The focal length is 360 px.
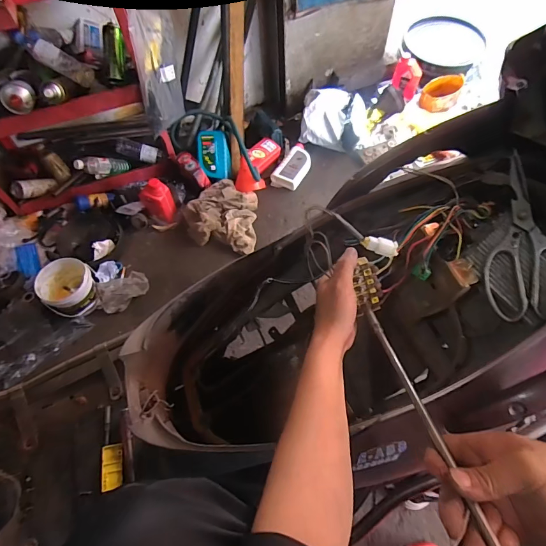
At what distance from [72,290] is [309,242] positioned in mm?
913

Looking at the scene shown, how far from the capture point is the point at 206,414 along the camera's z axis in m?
0.579

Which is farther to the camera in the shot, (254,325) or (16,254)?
(16,254)

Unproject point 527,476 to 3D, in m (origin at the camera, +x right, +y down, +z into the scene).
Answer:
(0.190, 0.152, 0.268)

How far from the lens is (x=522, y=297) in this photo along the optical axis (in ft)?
1.366

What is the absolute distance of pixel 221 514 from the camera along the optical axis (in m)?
0.322

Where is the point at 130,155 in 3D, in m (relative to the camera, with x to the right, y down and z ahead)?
(-0.560, -0.460, 1.406)

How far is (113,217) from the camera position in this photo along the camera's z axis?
4.533 feet

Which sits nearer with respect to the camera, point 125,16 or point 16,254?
point 125,16

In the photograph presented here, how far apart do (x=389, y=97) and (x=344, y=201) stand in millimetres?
1408

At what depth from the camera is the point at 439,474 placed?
0.296 meters

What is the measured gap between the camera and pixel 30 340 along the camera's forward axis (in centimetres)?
119.4

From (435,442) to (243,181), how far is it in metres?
1.239

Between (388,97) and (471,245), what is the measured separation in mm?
1514

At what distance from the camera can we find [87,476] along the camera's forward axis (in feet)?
2.316

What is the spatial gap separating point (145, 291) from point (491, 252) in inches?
42.58

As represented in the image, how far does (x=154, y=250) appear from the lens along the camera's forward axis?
1359 mm

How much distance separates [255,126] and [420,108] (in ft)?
2.517

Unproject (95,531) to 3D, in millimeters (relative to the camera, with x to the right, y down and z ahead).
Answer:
(-140, 204, 282)

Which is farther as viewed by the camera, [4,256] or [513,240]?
[4,256]

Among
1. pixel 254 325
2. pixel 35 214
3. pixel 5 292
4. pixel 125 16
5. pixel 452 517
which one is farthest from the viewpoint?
pixel 35 214

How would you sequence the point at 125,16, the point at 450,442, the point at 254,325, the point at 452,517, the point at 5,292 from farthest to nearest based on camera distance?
the point at 5,292 → the point at 125,16 → the point at 254,325 → the point at 450,442 → the point at 452,517

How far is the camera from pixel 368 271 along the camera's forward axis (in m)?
0.465
